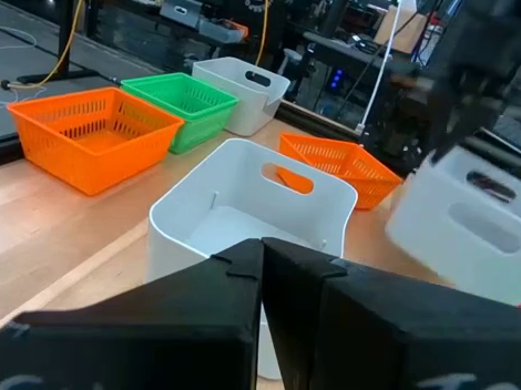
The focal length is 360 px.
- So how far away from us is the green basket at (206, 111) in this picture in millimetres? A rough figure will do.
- ~489 mm
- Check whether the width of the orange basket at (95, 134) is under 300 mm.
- yes
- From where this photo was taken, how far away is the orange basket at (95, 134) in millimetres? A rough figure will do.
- ~467 mm
